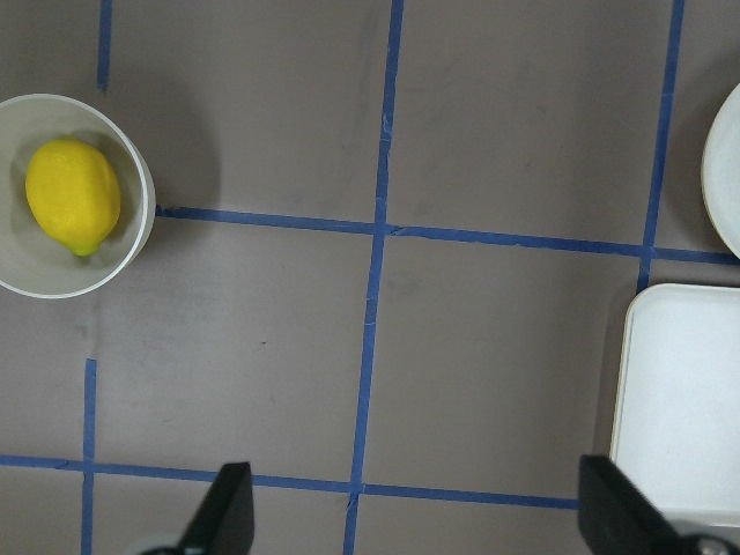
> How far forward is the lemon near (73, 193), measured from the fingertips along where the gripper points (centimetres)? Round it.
about 26 cm
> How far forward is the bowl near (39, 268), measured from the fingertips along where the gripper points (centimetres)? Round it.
about 28 cm
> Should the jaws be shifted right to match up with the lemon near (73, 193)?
no
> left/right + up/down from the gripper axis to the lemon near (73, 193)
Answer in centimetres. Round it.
24 cm left, then 9 cm up
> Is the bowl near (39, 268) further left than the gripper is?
yes
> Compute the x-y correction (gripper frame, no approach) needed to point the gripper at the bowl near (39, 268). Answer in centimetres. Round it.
28 cm left, then 3 cm up
